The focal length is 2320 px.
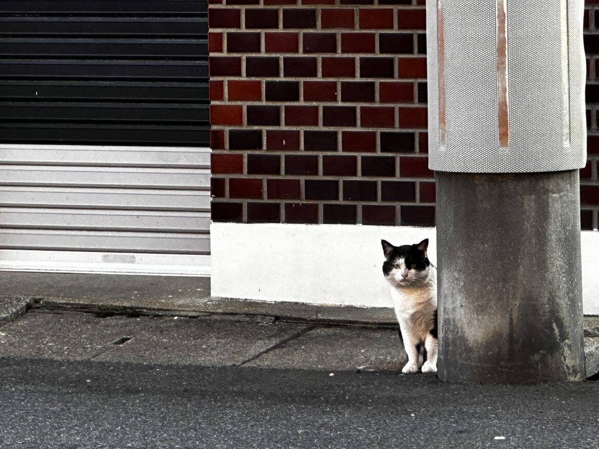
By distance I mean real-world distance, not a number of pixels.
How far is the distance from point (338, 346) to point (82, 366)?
5.36 ft

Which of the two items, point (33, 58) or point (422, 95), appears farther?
point (33, 58)

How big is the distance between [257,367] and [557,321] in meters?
2.15

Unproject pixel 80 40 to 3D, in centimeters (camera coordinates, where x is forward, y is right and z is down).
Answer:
(1704, -161, -135)

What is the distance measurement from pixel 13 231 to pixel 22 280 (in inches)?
35.5

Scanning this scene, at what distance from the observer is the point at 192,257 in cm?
1704

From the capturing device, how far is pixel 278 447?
31.3ft

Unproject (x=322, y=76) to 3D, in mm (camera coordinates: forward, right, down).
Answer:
(14826, 144, -943)

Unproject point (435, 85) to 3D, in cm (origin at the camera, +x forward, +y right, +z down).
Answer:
(1091, 64, -65)

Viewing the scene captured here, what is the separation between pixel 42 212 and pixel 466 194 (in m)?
7.25

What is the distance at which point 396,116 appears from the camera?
48.3 ft

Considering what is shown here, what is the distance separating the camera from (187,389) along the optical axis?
451 inches

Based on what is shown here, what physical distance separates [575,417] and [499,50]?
1674mm

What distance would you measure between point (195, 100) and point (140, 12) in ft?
2.45

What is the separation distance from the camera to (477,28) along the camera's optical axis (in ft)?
34.3

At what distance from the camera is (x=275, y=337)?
13.7 metres

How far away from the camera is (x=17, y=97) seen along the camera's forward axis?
17.3m

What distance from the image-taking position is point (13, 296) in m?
15.5

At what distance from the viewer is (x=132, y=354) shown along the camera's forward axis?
12992mm

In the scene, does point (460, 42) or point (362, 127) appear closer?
point (460, 42)

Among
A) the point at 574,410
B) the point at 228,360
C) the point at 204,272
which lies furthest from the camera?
the point at 204,272

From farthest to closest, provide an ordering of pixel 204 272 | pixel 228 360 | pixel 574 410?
pixel 204 272, pixel 228 360, pixel 574 410
